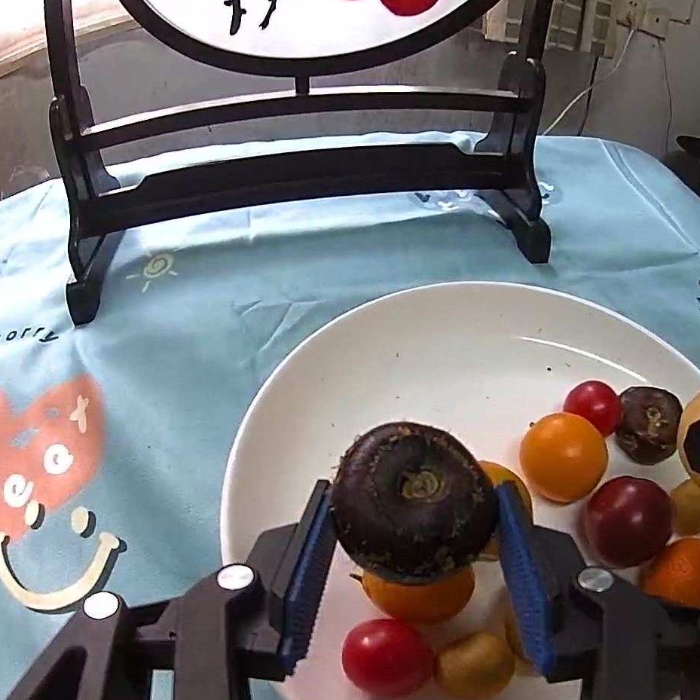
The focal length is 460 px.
Tell me if the dark round fruit near column 411, row 498 would slide into a 2 centimetres opening without touching the sides. -> No.
How far is the white plate near column 466, row 359 from me, looking through this camera? Round it. Tell me briefly. -> I'd estimate 25 centimetres.
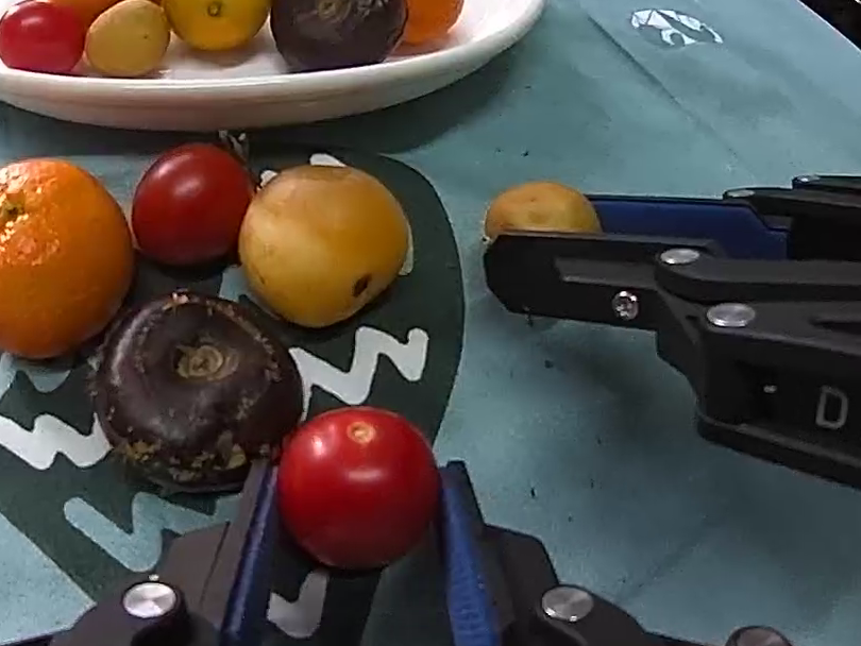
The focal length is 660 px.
Tell me if the red tomato near column 357, row 475 would slide into a 1 centimetre opening without touching the sides. -> No.
How far is the big yellow fruit near column 322, row 245 from me, looking through this camera? Round it. Tell me briefly. -> I'd estimate 14 centimetres.
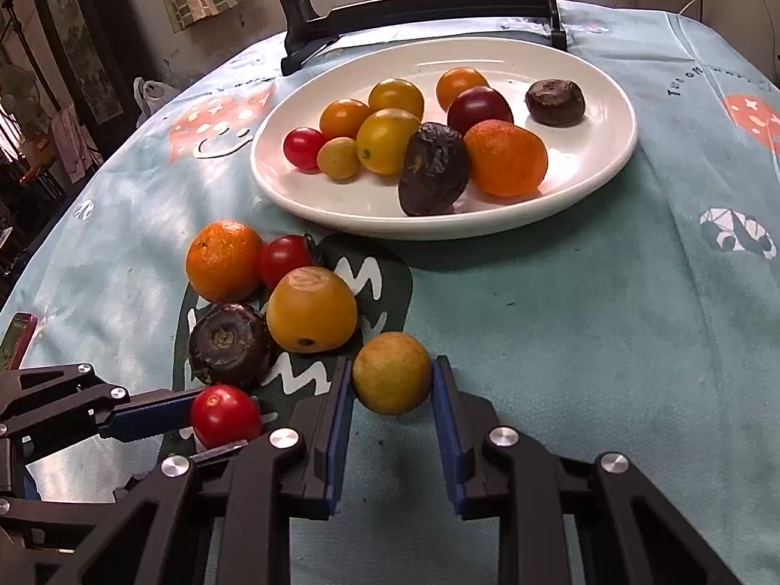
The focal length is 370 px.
How far is the white plate from me, looking through this camera? Round it. Tell me briefly. -> I'd estimate 19 centimetres.
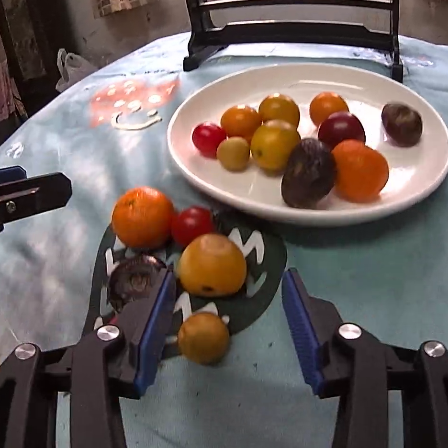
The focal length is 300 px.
How far is the dark fruit near column 309, row 173 from me, looking through this camera? Round it. Tell me briefly. -> I'd estimate 18 centimetres.
